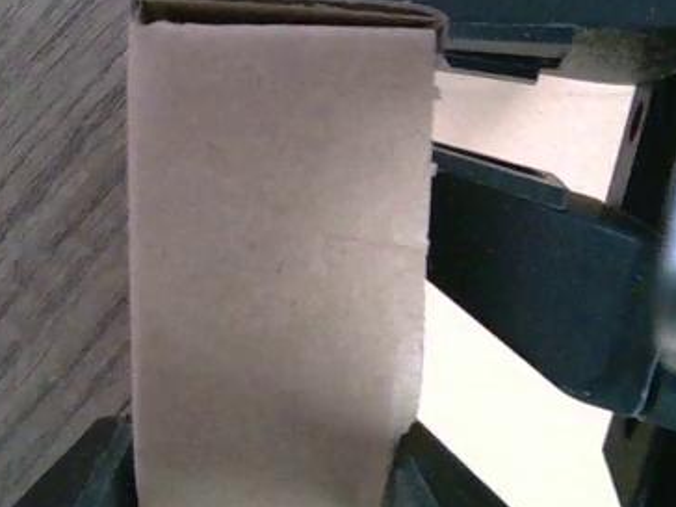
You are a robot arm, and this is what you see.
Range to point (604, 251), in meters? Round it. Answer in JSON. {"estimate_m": 0.08}
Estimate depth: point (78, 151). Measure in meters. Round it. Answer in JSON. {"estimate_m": 0.19}
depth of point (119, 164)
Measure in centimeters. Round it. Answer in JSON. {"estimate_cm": 19}
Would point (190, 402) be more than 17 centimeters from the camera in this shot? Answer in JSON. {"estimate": false}
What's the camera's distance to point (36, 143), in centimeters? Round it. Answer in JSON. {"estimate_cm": 18}
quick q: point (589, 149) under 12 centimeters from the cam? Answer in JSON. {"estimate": false}
